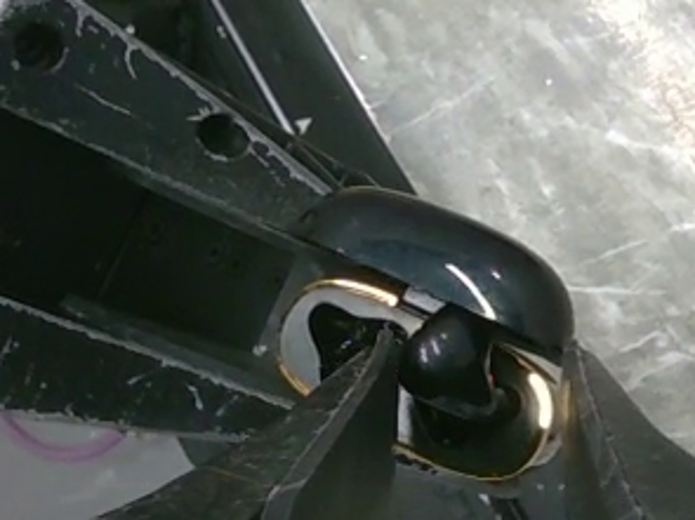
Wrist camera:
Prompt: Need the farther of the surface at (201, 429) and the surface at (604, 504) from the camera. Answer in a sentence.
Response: Of the surface at (201, 429) and the surface at (604, 504), the one sitting further away is the surface at (201, 429).

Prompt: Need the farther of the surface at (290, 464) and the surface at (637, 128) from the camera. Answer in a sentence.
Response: Of the surface at (290, 464) and the surface at (637, 128), the one sitting further away is the surface at (637, 128).

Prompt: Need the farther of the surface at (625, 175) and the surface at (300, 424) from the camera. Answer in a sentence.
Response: Of the surface at (625, 175) and the surface at (300, 424), the one sitting further away is the surface at (625, 175).

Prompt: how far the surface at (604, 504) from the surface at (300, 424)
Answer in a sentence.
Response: From the surface at (604, 504) to the surface at (300, 424) it is 4.0 centimetres.

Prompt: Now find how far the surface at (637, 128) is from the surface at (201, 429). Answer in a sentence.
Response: The surface at (201, 429) and the surface at (637, 128) are 29.8 centimetres apart.

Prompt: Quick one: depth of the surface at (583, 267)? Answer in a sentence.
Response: The camera sees the surface at (583, 267) at a depth of 41.3 centimetres.

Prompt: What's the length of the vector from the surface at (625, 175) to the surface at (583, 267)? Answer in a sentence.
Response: The real-world distance between the surface at (625, 175) and the surface at (583, 267) is approximately 4.7 centimetres.

